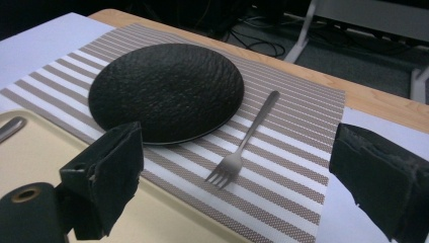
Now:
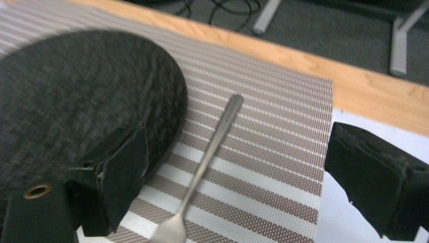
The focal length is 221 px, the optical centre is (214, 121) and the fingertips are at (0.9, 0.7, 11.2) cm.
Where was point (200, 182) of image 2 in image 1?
[250, 137]
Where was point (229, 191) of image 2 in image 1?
[270, 145]
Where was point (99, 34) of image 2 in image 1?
[181, 46]
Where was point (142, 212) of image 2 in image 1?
[212, 149]
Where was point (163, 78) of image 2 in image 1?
[226, 74]
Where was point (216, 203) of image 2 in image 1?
[260, 150]
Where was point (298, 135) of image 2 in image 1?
[319, 119]
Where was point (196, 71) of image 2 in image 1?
[245, 75]
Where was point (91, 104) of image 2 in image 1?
[177, 86]
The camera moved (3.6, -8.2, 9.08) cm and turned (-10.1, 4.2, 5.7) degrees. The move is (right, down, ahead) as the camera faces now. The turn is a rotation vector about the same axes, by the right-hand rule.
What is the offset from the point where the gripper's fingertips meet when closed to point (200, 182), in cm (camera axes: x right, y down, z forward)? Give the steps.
Match in image 1: (250, 137)
Lens distortion: small
Without the rotation = (250, 137) rotated by (10.1, -4.2, -5.7) degrees = (233, 95)
Shift in y = 95 - 182 = -87 px
Pixels from centre = 95 - 121 = -26 px
Depth = (focal length * move down - pixels from centre * move ahead) / shift = (221 * (-8.2) - (-26) * 9.08) / (-87) = (-1812.2 - (-236.08)) / (-87) = -1576.12 / (-87) = 18.1 cm
Right of the camera = (x - centre x) * depth / focal length = (200 - 214) * 18.1 / 221 = -1.1 cm
Down from the camera = (y - centre y) * depth / focal length = (182 - 121) * 18.1 / 221 = 5.0 cm
From the fingertips = (right, down, depth) - fingertips = (-1.1, 5.0, 18.1) - (0.9, 0.7, 11.2) = (-2.0, 4.3, 6.9) cm
Would the fingertips close on that exact spot? no
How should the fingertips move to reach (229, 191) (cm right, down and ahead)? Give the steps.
Match in image 1: (270, 145)
Lens distortion: small
Without the rotation = (270, 145) rotated by (10.1, -4.2, -5.7) degrees = (253, 101)
Shift in y = 101 - 191 = -90 px
Pixels from centre = 101 - 121 = -20 px
Depth = (focal length * move down - pixels from centre * move ahead) / shift = (221 * (-8.2) - (-20) * 9.08) / (-90) = (-1812.2 - (-181.6)) / (-90) = -1630.6 / (-90) = 18.1 cm
Right of the camera = (x - centre x) * depth / focal length = (229 - 214) * 18.1 / 221 = 1.2 cm
Down from the camera = (y - centre y) * depth / focal length = (191 - 121) * 18.1 / 221 = 5.7 cm
From the fingertips = (right, down, depth) - fingertips = (1.2, 5.7, 18.1) - (0.9, 0.7, 11.2) = (0.3, 5.0, 6.9) cm
Would the fingertips close on that exact spot? no
